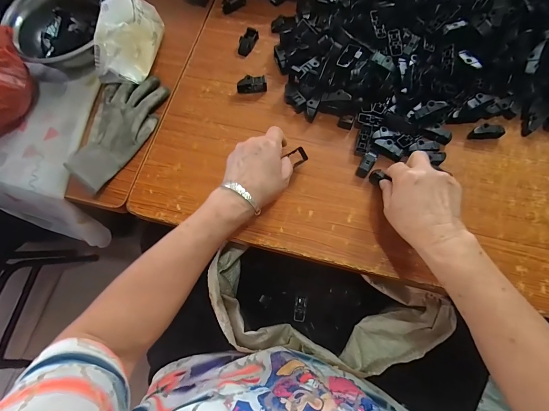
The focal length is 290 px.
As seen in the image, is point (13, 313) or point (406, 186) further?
point (13, 313)

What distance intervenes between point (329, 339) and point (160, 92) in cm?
52.9

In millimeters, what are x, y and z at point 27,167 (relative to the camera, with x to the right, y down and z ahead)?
(-396, -61, 461)

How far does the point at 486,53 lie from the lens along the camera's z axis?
0.434 meters

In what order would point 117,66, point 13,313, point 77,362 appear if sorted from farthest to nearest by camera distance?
point 13,313 → point 117,66 → point 77,362

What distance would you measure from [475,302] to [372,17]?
44.2 cm

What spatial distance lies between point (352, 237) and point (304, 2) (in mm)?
451

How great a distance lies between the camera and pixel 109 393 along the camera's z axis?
24.6 centimetres

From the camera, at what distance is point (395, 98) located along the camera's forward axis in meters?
0.463

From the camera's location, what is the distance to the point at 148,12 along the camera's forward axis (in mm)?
493

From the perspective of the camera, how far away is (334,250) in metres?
0.407

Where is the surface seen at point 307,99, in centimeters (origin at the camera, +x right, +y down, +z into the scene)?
(5.3, -17.2, 46.6)

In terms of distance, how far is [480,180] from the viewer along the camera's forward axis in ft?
1.400

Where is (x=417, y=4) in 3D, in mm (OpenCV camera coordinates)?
(228, -321, 457)

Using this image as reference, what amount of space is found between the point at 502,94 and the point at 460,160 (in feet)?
0.448

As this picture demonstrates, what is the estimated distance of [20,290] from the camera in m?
0.764

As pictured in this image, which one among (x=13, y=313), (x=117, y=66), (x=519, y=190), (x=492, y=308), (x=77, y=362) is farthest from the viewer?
(x=13, y=313)

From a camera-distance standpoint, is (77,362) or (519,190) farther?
(519,190)

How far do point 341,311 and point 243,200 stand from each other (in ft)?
1.124

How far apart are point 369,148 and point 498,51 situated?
9.47 inches

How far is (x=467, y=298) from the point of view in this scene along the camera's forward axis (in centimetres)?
28.8

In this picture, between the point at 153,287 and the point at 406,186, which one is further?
the point at 406,186

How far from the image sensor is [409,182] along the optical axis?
0.335m
